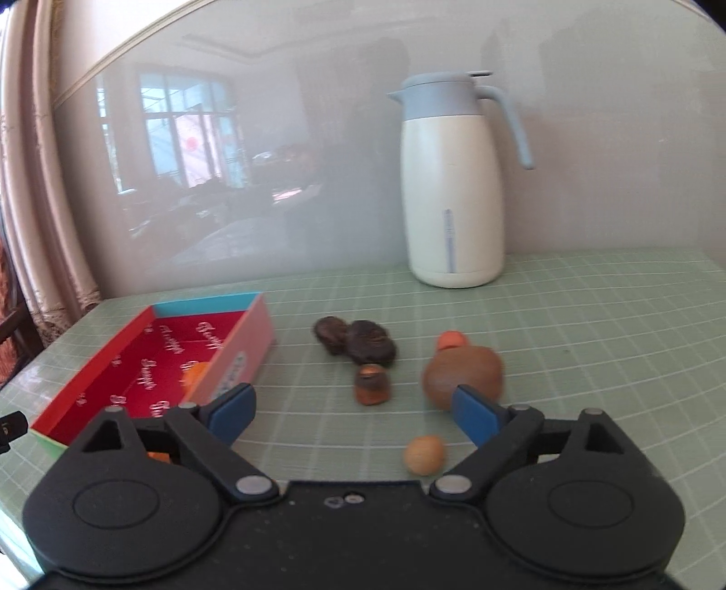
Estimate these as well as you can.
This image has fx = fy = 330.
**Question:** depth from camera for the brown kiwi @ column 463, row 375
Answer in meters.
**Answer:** 0.216

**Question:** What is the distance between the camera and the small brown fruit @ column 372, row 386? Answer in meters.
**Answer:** 0.252

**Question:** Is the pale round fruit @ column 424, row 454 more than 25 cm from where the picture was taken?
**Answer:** Nope

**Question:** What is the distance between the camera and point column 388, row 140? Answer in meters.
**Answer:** 0.456

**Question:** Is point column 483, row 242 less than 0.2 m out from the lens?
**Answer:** Nope

